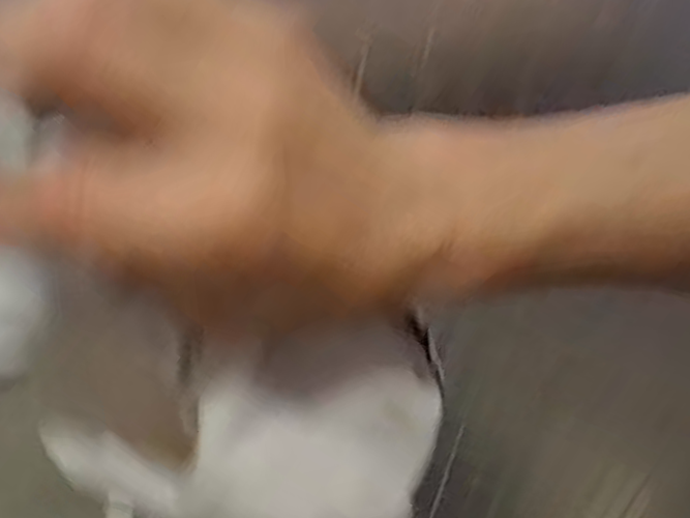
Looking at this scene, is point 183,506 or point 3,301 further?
point 183,506

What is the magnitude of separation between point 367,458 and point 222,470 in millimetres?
56

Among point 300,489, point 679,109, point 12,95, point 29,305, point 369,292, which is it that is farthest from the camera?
point 679,109

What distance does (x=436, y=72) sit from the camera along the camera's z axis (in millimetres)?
417

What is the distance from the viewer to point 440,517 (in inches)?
36.59

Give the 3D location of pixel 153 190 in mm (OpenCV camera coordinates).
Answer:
(-42, -15, 163)

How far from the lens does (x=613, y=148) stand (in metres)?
0.25

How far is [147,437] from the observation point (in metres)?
0.24

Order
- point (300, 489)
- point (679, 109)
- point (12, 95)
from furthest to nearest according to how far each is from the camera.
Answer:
point (679, 109) > point (300, 489) > point (12, 95)

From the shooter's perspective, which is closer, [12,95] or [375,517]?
[12,95]

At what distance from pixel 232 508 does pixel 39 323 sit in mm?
86

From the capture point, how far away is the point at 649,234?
9.68 inches

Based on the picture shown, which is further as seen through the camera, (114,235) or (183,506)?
(183,506)

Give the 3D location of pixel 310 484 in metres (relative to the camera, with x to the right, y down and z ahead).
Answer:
(-0.012, 0.072, 0.239)

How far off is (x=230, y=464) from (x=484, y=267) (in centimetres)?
9.3

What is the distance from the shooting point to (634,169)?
246mm

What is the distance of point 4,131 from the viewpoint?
0.16 meters

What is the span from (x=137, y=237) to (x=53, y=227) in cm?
1.9

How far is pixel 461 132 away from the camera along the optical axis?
0.766 feet

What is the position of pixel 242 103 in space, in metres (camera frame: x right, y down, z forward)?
(-0.023, -0.034, 0.168)

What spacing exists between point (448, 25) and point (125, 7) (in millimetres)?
254

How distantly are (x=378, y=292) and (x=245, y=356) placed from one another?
46 mm

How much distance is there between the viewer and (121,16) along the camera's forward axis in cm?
15.9
